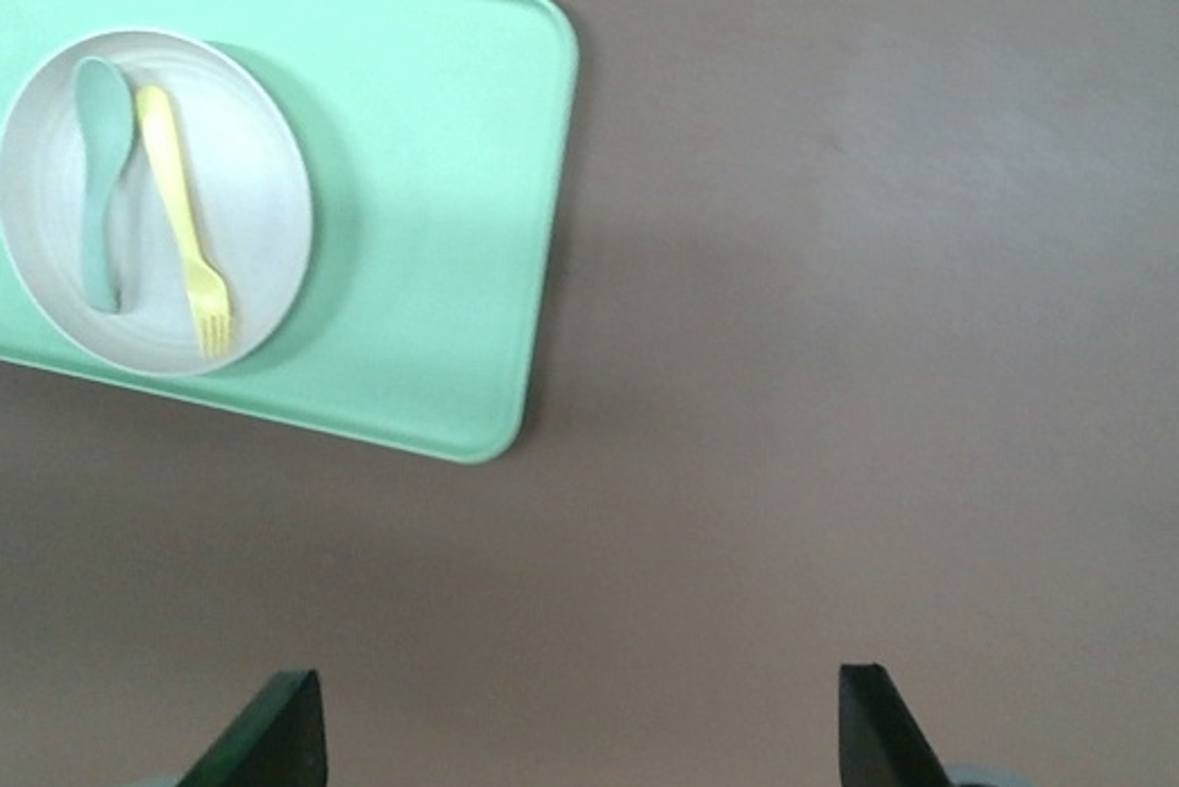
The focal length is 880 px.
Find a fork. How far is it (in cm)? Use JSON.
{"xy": [209, 295], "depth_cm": 51.8}
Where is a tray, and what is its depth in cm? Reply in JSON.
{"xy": [420, 87], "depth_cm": 48.7}
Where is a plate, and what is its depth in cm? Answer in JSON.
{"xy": [243, 159], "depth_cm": 50.6}
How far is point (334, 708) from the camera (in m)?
0.567
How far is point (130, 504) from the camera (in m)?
0.564
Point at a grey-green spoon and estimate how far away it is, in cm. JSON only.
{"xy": [103, 91], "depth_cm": 49.4}
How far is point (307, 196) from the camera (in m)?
0.498
